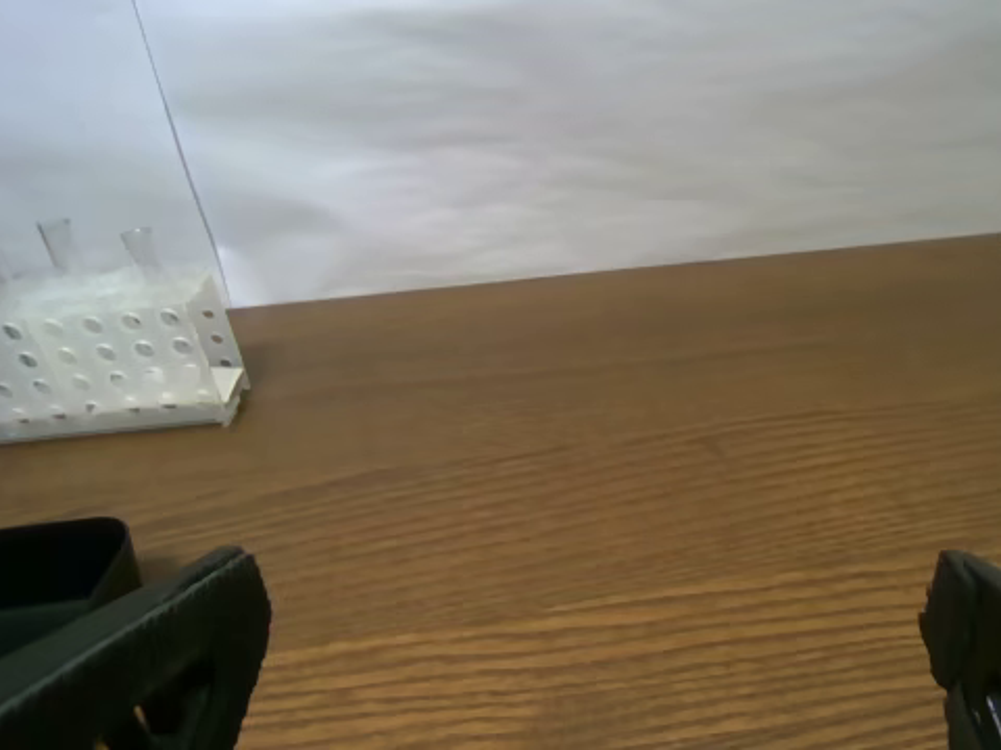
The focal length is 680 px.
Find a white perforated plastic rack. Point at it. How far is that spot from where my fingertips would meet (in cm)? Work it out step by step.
Where the fingertips would meet: pixel (600, 584), depth ≈ 9.8 cm
White perforated plastic rack: pixel (92, 353), depth ≈ 41.2 cm
Ahead = object depth - fingertip depth = 41.2 - 9.8 = 31.4 cm
Right of the fingertips ≈ -30.8 cm
Down from the fingertips ≈ -4.7 cm
Distance = √(ahead² + right² + down²) = √(31.4² + (-30.8)² + (-4.7)²) = 44.2 cm
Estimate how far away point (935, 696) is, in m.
0.265
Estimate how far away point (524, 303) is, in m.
0.587
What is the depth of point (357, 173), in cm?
56.2
